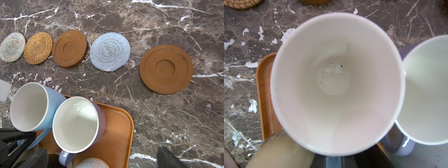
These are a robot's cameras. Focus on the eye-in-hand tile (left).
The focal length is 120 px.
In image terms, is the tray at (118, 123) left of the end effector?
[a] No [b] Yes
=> a
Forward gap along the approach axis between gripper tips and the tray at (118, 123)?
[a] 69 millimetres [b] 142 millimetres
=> b
